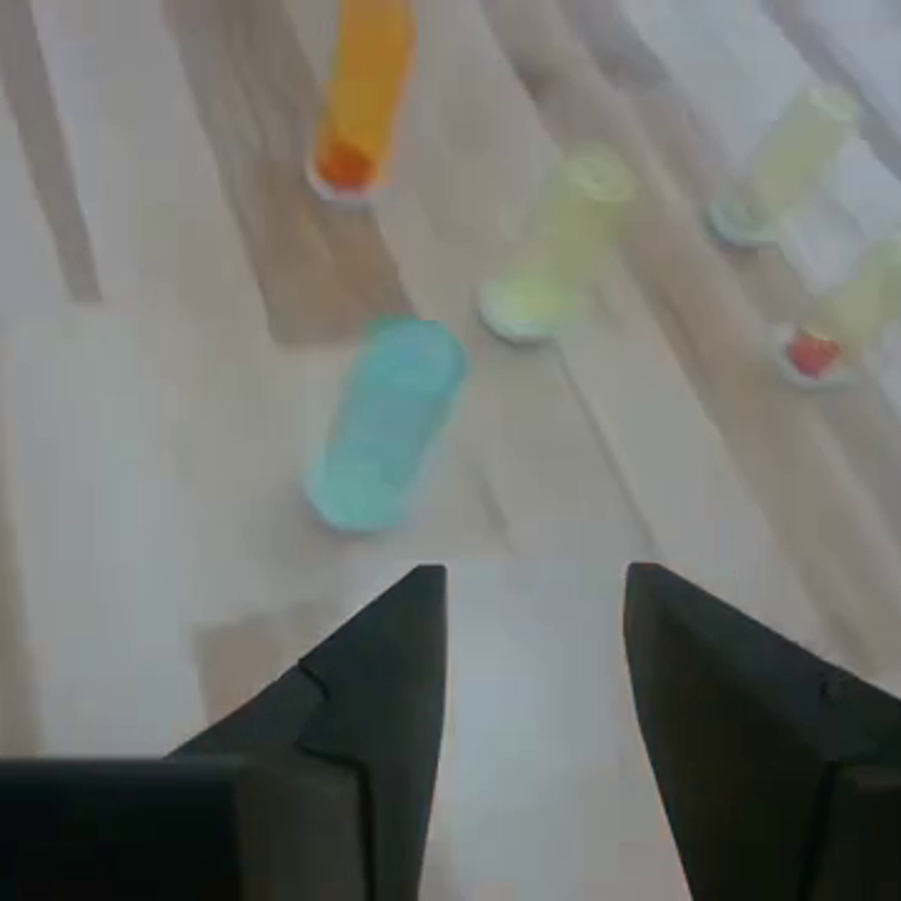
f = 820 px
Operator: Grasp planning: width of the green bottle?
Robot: Looks like 2.4 centimeters.
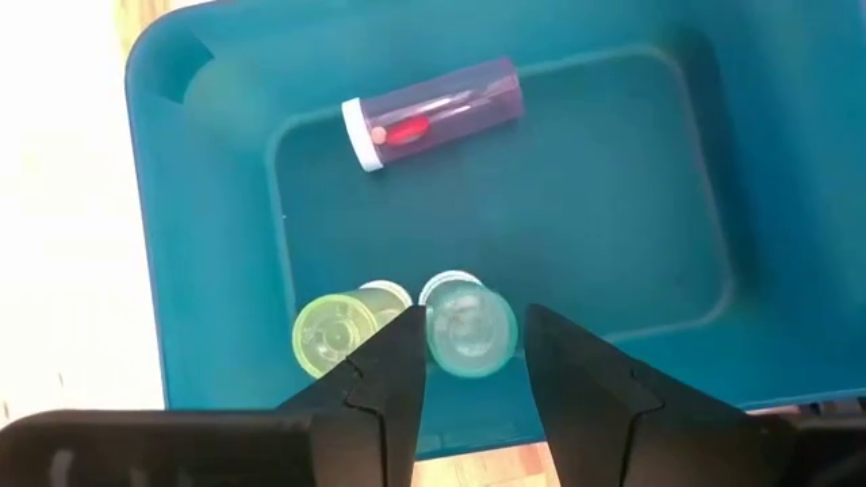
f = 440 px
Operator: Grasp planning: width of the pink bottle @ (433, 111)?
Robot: Looks like 2.3 centimeters.
